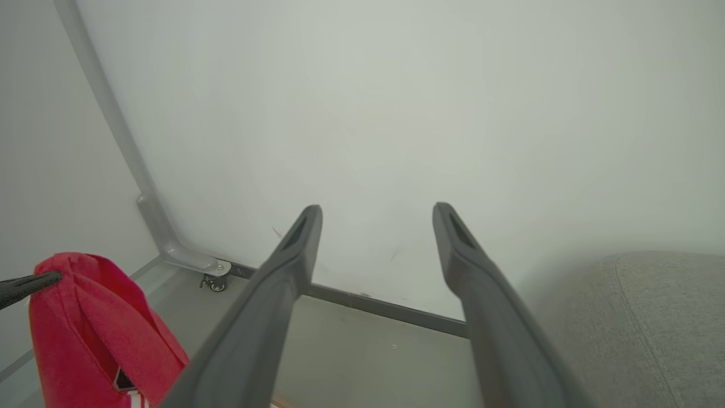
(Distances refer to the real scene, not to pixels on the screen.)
What's the straight distance from the spot at pixel (269, 323) over to the spot at pixel (451, 378)? No need to be exact.
582mm.
Looking at this photo, what's the depth of the spot at pixel (101, 190)? No need to be exact.
577mm.
How far back is the spot at pixel (288, 68) relative to the spot at pixel (269, 323), as seen by the camera? No need to be exact.
351mm.
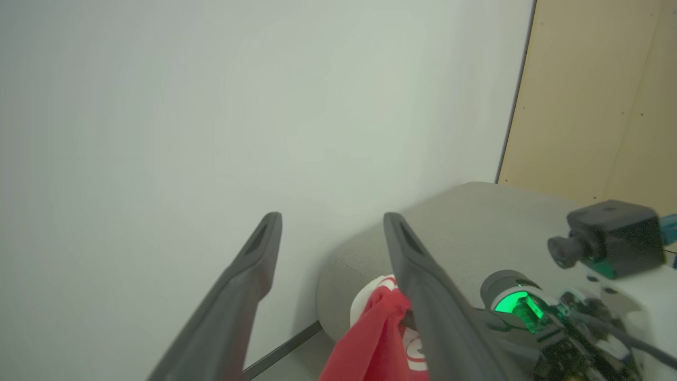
What's the straight distance from the spot at pixel (439, 239) over to the spot at pixel (401, 121)? No need to be exact.
390mm.
Looking at this photo, what's the depth of the spot at pixel (351, 109)? No need to be exact.
683mm.
How far back is the spot at pixel (401, 121) relative to the spot at pixel (357, 100), as seen by the camera? No need to be exact.
163mm.
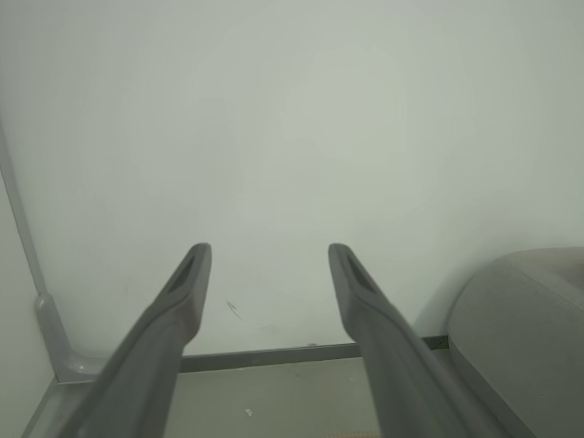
What's the straight distance from the spot at pixel (142, 167) over to the spot at pixel (490, 342)? No need to be exact.
734mm.
Looking at this photo, what's the depth of the spot at pixel (190, 199)? No need to be exact.
512mm.
How far back is the spot at pixel (170, 44) relative to the spot at pixel (394, 423), as seen by the camera? No need to be exact.
331mm.
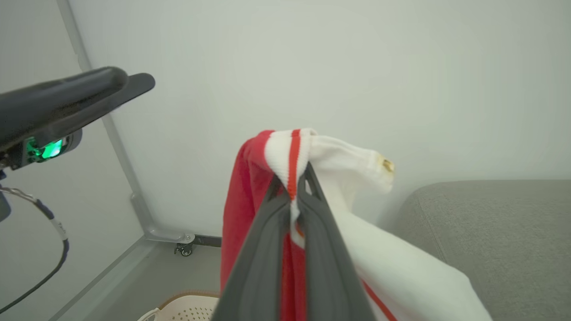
What's the straight distance from the spot at pixel (203, 232) over to the spot at pixel (503, 219)? No need to be exact.
845mm.
Looking at this photo, what's the depth of the spot at pixel (345, 30)? No need to be exact.
461mm.
How far back is the spot at pixel (180, 215) relative to the spot at pixel (190, 293), as seen by the camera? No need to be exact.
312mm.
